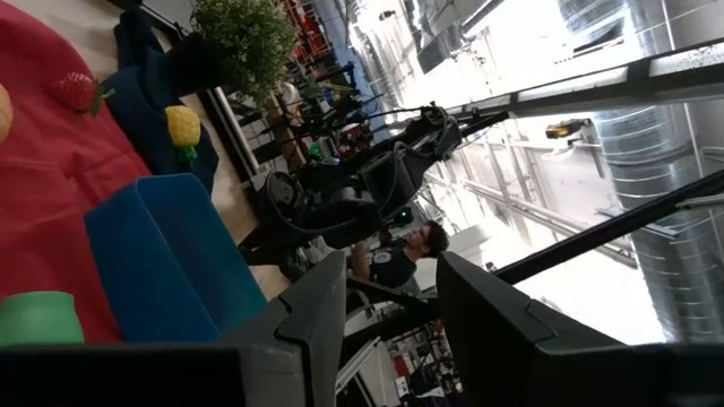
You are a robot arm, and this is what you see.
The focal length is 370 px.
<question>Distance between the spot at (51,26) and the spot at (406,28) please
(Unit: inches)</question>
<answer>191.0</answer>
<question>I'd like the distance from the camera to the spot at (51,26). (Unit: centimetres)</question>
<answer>36.8</answer>
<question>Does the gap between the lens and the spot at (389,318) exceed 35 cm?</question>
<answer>Yep.</answer>
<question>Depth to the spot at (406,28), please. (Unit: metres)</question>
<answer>4.660</answer>
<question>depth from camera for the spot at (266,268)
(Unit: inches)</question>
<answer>25.8</answer>
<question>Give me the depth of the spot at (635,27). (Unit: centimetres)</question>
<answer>207.0</answer>
